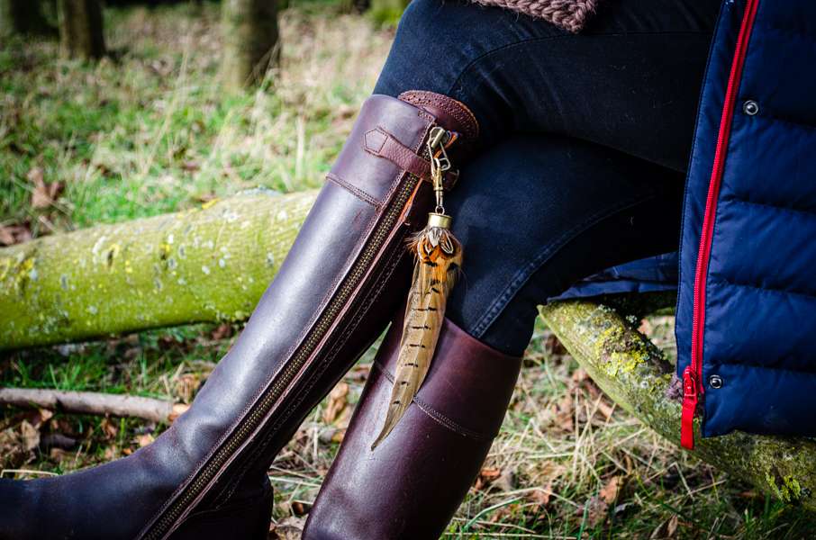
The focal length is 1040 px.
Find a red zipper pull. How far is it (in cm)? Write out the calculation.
Location: (688, 409)
Opposite edges: (687, 447), (690, 365)
Size in the image = √((690 − 687)² + (447 − 365)²) = 82 px
Real size ≈ 6.7 cm
Distance from the camera = focal length × real size ÷ size in the image = 1040 × 6.7 ÷ 82 = 85.0 cm
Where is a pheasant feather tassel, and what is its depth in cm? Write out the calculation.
Location: (423, 313)
Opposite edges: (373, 448), (447, 216)
Size in the image = √((447 − 373)² + (448 − 216)²) = 244 px
Real size ≈ 20.4 cm
Distance from the camera = focal length × real size ÷ size in the image = 1040 × 20.4 ÷ 244 = 87.0 cm
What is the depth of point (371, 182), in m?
0.887
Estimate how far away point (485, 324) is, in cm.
88.5
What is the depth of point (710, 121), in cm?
80.7
